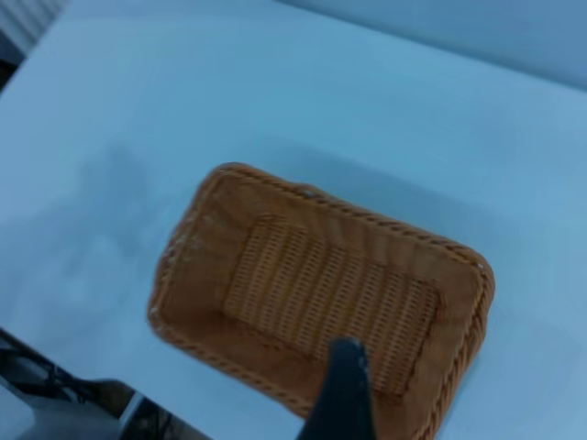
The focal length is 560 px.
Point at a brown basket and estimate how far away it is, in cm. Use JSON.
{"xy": [321, 293], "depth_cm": 63.4}
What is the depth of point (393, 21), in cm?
78.9
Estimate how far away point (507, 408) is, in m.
0.587
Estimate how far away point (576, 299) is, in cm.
61.2
